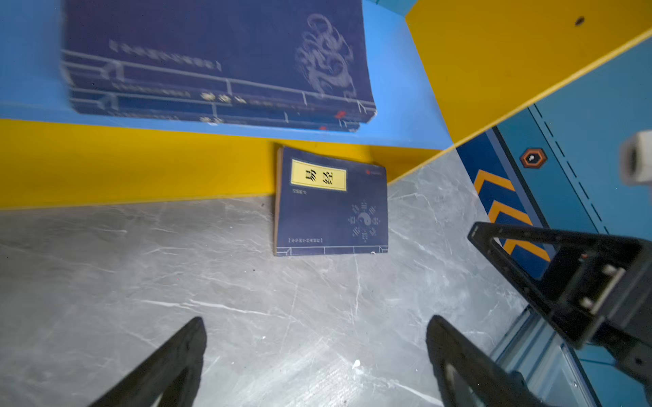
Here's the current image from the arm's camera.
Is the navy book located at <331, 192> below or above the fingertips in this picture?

Above.

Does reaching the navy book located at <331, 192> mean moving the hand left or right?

Right.

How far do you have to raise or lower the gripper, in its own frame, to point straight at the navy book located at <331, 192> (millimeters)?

Down: 51 millimeters.

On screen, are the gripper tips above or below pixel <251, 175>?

Below.

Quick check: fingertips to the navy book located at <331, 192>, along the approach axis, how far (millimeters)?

236 millimeters.

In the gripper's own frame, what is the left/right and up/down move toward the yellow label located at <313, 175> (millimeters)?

Left: 2 millimeters; down: 26 millimeters.

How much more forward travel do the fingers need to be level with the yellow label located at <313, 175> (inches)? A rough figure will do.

9 inches.

